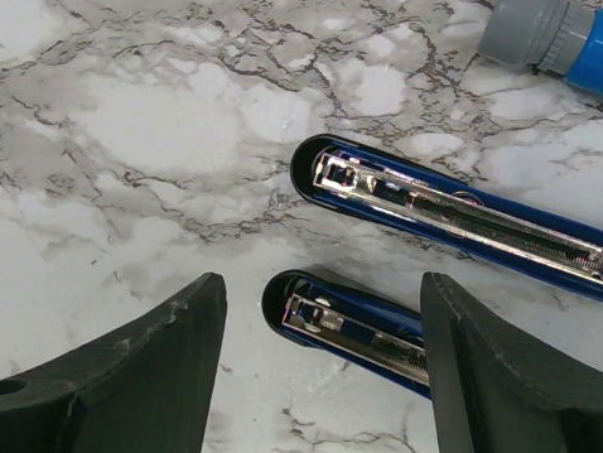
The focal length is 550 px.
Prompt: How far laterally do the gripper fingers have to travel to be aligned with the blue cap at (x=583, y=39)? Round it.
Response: Maybe 0.09 metres right.

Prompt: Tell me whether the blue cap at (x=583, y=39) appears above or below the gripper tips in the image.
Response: The blue cap at (x=583, y=39) appears above the gripper tips in the image.

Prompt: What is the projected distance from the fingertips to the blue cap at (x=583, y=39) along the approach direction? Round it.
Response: I'd say 0.08 metres.

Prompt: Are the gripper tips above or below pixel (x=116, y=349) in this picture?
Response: The gripper tips appear above pixel (x=116, y=349) in the picture.

